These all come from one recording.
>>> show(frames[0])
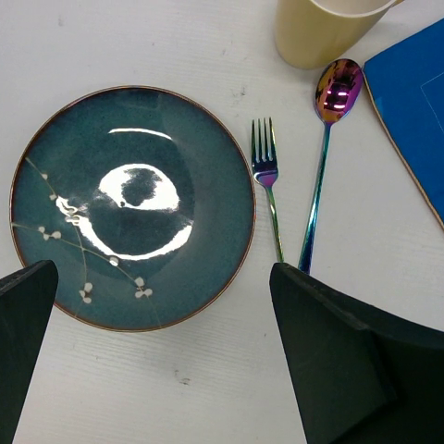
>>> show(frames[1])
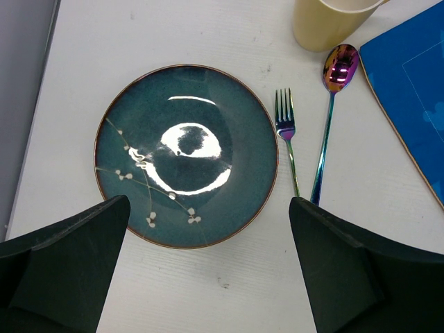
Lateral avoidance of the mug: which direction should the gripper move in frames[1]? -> left
